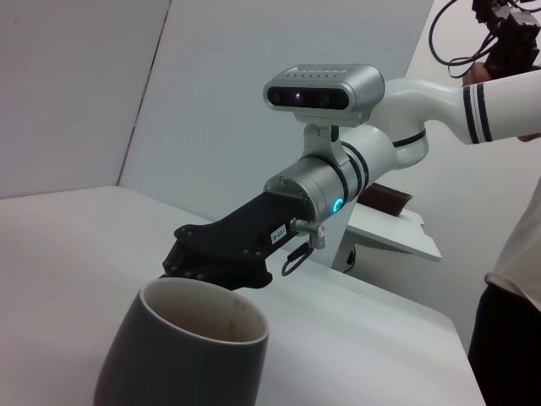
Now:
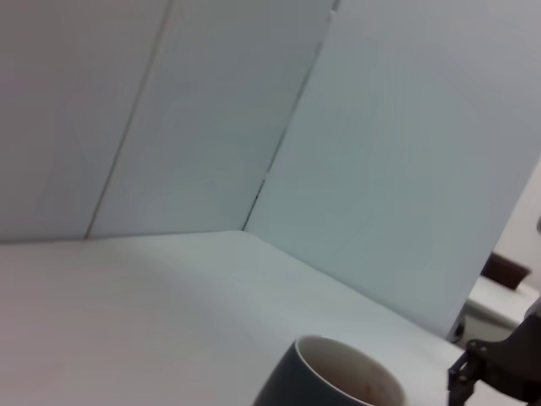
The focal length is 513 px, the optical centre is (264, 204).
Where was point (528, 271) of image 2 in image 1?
[409, 197]
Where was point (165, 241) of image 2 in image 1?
[16, 205]
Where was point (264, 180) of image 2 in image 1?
[131, 129]
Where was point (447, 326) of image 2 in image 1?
[331, 254]
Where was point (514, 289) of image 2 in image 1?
[397, 215]
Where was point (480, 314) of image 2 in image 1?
[367, 240]
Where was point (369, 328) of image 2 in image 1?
hidden
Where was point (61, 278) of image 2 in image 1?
out of view
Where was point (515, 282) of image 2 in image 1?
[396, 209]
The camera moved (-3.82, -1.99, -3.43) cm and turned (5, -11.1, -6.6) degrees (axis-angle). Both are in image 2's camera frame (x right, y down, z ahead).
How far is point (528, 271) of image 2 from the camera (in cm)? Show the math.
In image 1: (409, 197)
Lens distortion: small
Without the rotation = (409, 197) rotated by (-5, 11.1, 6.6) degrees = (522, 267)
Shift in x = 522 − 528 = -6 px, too small to triangulate
Estimated depth ≈ 213.8 cm
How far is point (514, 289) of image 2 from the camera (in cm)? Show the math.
In image 1: (397, 215)
Lens distortion: small
Without the rotation = (397, 215) rotated by (-5, 11.1, 6.6) degrees = (506, 285)
Shift in x = 506 − 514 = -8 px, too small to triangulate
Estimated depth ≈ 212.0 cm
